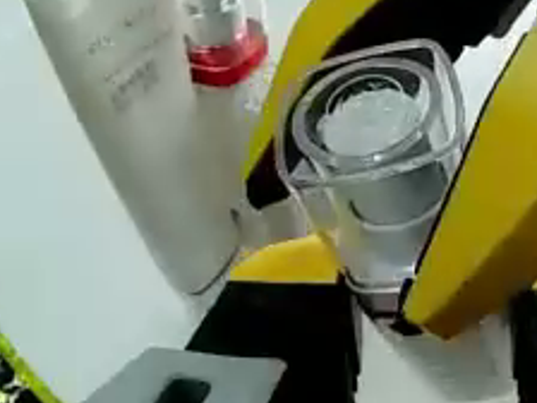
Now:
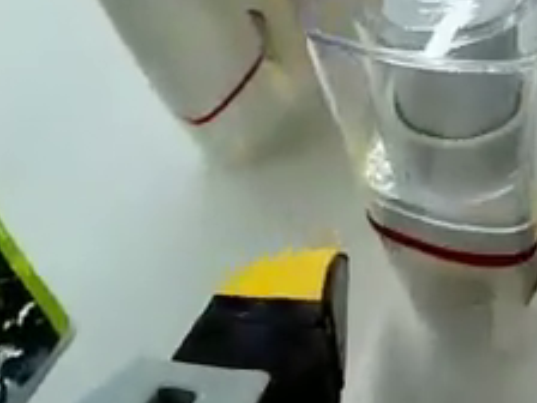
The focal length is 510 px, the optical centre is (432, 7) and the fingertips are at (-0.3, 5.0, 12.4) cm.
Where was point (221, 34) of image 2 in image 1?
[200, 207]
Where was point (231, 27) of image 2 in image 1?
[209, 205]
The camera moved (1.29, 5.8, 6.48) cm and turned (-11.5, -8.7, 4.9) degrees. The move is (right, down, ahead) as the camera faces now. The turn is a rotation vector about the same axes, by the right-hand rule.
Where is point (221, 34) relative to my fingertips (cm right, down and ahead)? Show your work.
Match in image 1: (200, 207)
Lens distortion: too large to triangulate
Depth: about 15.3 cm
Right of the camera: about -6.7 cm
Down from the camera: about 0.9 cm
Offset = (right, down, depth) - fingertips = (-6.7, 0.9, 15.3) - (-0.3, 5.0, 12.4) = (-6.4, -4.1, 2.9) cm
Between the fingers? no
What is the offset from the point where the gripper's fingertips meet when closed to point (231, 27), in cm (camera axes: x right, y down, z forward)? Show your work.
Match in image 1: (209, 205)
Lens distortion: too large to triangulate
Depth: about 15.6 cm
Right of the camera: about -6.5 cm
Down from the camera: about 0.6 cm
Offset = (right, down, depth) - fingertips = (-6.5, 0.6, 15.6) - (-0.3, 5.0, 12.4) = (-6.2, -4.4, 3.2) cm
Between the fingers? no
